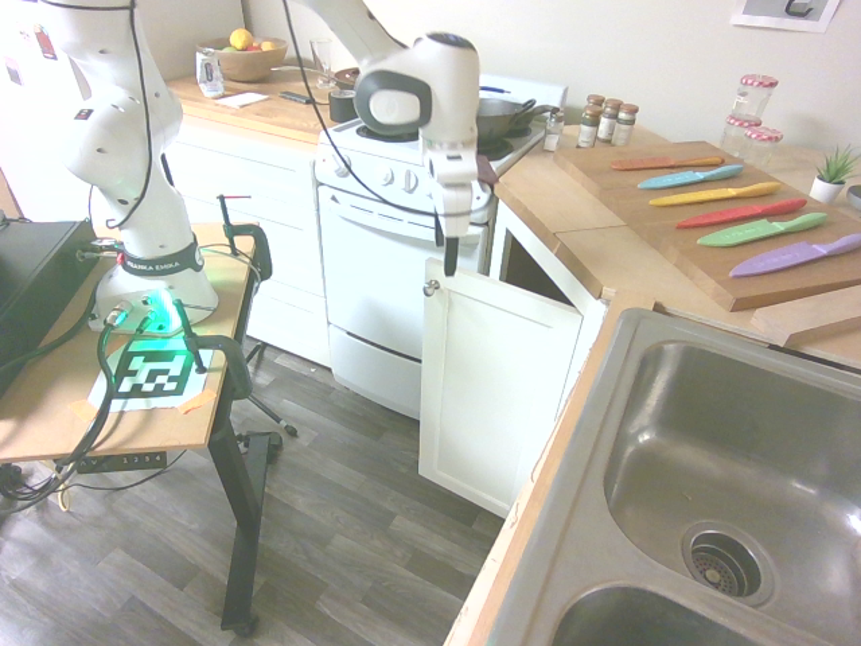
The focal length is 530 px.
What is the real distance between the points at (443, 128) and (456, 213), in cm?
12.0
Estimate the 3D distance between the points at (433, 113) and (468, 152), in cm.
7.8
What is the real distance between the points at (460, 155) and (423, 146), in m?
0.062
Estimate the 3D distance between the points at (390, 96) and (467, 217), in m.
0.197
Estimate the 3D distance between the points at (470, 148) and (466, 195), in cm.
7.3
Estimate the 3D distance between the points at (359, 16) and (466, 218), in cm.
32.8
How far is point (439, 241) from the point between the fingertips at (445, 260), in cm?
4.4
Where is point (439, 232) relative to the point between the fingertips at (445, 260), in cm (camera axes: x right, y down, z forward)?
-1.2, -5.2, 0.9
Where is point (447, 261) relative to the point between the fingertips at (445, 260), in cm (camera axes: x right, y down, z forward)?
0.1, 0.9, -5.9
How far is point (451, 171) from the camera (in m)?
0.757
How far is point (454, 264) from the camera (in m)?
0.886
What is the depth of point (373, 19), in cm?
77.6
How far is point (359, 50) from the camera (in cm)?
79.9
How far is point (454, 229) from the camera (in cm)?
78.8
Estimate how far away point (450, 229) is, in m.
0.787
